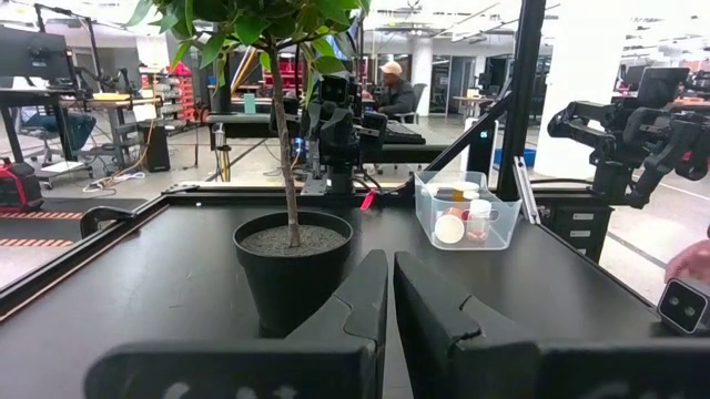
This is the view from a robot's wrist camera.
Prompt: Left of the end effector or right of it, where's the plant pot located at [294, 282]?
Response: left

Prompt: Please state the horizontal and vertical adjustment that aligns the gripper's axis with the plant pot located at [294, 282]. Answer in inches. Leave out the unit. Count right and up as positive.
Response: (-2.9, -5.3)

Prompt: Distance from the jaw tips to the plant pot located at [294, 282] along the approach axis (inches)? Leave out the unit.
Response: 8.1

